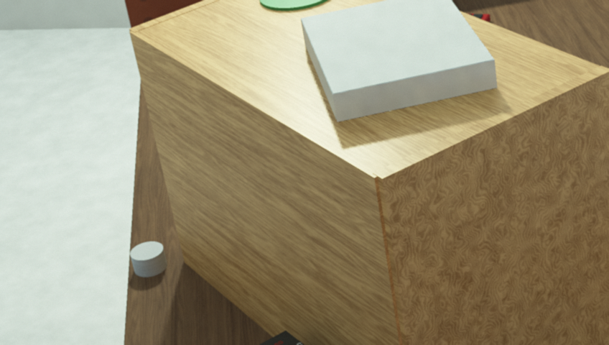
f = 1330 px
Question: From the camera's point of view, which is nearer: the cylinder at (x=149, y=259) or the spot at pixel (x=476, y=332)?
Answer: spot at pixel (x=476, y=332)

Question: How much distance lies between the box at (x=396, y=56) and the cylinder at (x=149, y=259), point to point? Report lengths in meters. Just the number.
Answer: 0.53

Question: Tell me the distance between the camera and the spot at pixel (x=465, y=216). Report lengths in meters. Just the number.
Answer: 1.26

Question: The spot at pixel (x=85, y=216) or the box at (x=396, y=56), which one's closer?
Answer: box at (x=396, y=56)

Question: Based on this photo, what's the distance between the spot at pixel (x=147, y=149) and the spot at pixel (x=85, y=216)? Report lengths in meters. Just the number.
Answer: 1.34

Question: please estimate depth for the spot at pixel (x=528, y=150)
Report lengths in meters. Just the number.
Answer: 1.27

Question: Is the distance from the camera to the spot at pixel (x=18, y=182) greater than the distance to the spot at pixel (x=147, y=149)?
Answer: Yes

